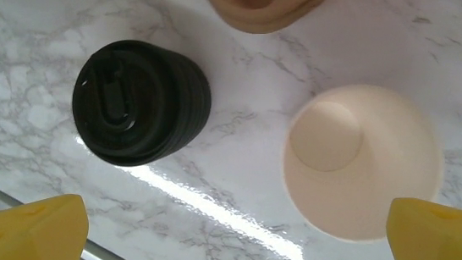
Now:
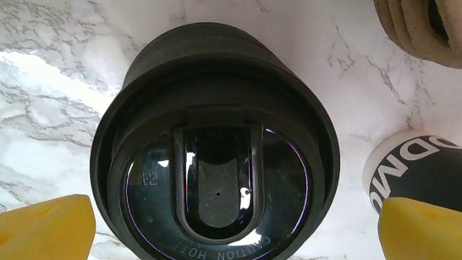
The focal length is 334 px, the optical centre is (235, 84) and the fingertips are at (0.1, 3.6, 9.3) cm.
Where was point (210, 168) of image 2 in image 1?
[108, 85]
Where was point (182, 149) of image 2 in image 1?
[95, 78]
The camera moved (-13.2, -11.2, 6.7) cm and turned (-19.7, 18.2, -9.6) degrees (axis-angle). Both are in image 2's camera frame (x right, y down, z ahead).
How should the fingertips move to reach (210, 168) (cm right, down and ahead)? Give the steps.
Match in image 1: (108, 85)
Lens distortion: small
Corrected for the turn = (108, 85) rotated by (19.7, -18.2, 9.6) degrees = (-41, -88)
Shift in y = -88 - 168 = -256 px
Pixels from centre = -88 - 84 = -172 px
Depth = (focal length * move down - pixels from centre * move ahead) / shift = (334 * (-11.2) - (-172) * 6.7) / (-256) = (-3740.8 - (-1152.4)) / (-256) = -2588.4 / (-256) = 10.1 cm
Right of the camera = (x - centre x) * depth / focal length = (210 - 235) * 10.1 / 334 = -0.8 cm
Down from the camera = (y - centre y) * depth / focal length = (168 - 84) * 10.1 / 334 = 2.5 cm
Offset = (right, down, depth) - fingertips = (-0.8, 2.5, 10.1) - (0.1, 3.6, 9.3) = (-0.9, -1.1, 0.8) cm
Between the fingers? maybe
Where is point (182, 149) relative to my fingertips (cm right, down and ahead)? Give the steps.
Match in image 1: (95, 78)
Lens distortion: small
Corrected for the turn = (95, 78) rotated by (19.7, -18.2, 9.6) degrees = (-62, -103)
Shift in y = -103 - 149 = -252 px
Pixels from centre = -103 - 84 = -187 px
Depth = (focal length * move down - pixels from centre * move ahead) / shift = (334 * (-11.2) - (-187) * 6.7) / (-252) = (-3740.8 - (-1252.9)) / (-252) = -2487.9 / (-252) = 9.9 cm
Right of the camera = (x - centre x) * depth / focal length = (182 - 235) * 9.9 / 334 = -1.6 cm
Down from the camera = (y - centre y) * depth / focal length = (149 - 84) * 9.9 / 334 = 1.9 cm
Offset = (right, down, depth) - fingertips = (-1.6, 1.9, 9.9) - (0.1, 3.6, 9.3) = (-1.7, -1.7, 0.6) cm
Between the fingers? maybe
